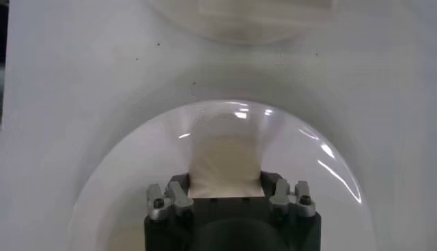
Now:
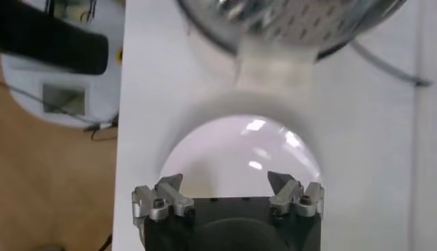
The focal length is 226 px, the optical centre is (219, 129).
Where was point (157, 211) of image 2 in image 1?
on the gripper
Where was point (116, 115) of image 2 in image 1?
hidden
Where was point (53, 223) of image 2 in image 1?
out of view
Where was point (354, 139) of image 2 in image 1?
[398, 132]
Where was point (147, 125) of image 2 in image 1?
[58, 125]
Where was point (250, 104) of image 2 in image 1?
[233, 83]
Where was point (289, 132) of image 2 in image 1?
[301, 124]
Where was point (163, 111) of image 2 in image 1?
[87, 100]
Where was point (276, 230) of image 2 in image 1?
on the gripper
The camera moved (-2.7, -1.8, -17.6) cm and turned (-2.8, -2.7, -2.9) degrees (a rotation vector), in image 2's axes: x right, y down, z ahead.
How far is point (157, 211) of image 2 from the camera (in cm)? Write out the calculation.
Same point in image 1: it moves with the camera, so can't triangulate
Depth by eye ≈ 14.0 cm
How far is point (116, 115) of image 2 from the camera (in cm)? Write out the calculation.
Same point in image 1: hidden, so can't triangulate
Depth by eye ≈ 97.2 cm
